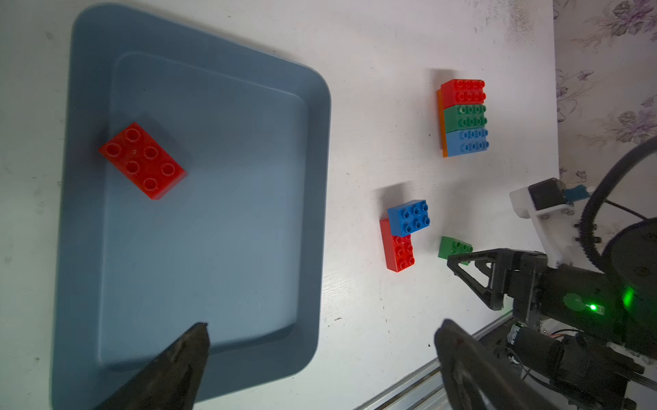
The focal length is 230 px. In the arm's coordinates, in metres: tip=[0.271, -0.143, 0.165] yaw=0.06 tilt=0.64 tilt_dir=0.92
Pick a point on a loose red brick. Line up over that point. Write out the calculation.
Loose red brick: pixel (142, 160)
Going straight down, the gripper lands at: (258, 253)
Offset right in the picture: about -0.090 m
Offset up in the picture: about 0.081 m
Picture right, in the arm's axes = (cos(yaw), sin(yaw)) = (cos(0.06), sin(0.06)) = (0.998, 0.060)
Picture up, in the arm's axes = (-sin(yaw), cos(yaw)) = (-0.060, 0.998)
Move = offset right * picture right + offset up * picture up = -0.090 * (0.998, 0.060) + 0.081 * (-0.060, 0.998) = (-0.095, 0.075) m
Target = tip + move = (0.271, -0.143) + (-0.095, 0.075) = (0.176, -0.068) m
Distance to move = sqrt((-0.095)^2 + 0.075^2) = 0.121 m
Lined up before moving (within 0.02 m)? 0.121 >= 0.02, so no
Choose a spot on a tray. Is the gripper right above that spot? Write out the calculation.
Tray: pixel (81, 213)
Going straight down, the gripper lands at: (258, 253)
Offset right in the picture: about -0.125 m
Offset up in the picture: about 0.043 m
Picture right, in the arm's axes = (cos(yaw), sin(yaw)) = (cos(0.06), sin(0.06)) = (0.998, 0.060)
Picture up, in the arm's axes = (-sin(yaw), cos(yaw)) = (-0.060, 0.998)
Move = offset right * picture right + offset up * picture up = -0.125 * (0.998, 0.060) + 0.043 * (-0.060, 0.998) = (-0.127, 0.035) m
Target = tip + move = (0.271, -0.143) + (-0.127, 0.035) = (0.144, -0.108) m
Distance to move = sqrt((-0.127)^2 + 0.035^2) = 0.132 m
Lined up (within 0.02 m)? 0.132 >= 0.02, so no
